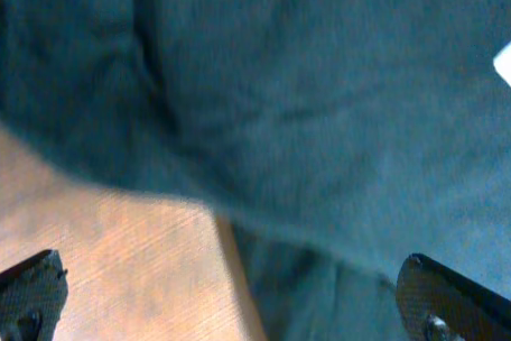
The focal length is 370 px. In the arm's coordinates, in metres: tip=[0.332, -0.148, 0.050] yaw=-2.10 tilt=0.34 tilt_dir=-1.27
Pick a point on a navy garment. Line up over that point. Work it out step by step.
Navy garment: pixel (252, 75)
Going straight down, the gripper lands at: (203, 209)
Offset right in the picture ≈ 0.015 m
Offset up in the picture ≈ 0.051 m
Picture right, in the arm's axes = (cos(yaw), sin(yaw)) = (cos(-2.10), sin(-2.10)) = (-0.505, -0.863)
Picture up, in the arm's axes = (-sin(yaw), cos(yaw)) = (0.863, -0.505)
Move = offset right · picture right + offset up · picture up = 0.015 · (-0.505, -0.863) + 0.051 · (0.863, -0.505) = (0.036, -0.039) m
Target = tip + move = (0.332, -0.148) + (0.036, -0.039) = (0.368, -0.187) m
Length of the move = √(0.036² + (-0.039)²) = 0.053 m
Lined up before the move (within 0.02 m)? 0.053 ≥ 0.02, so no
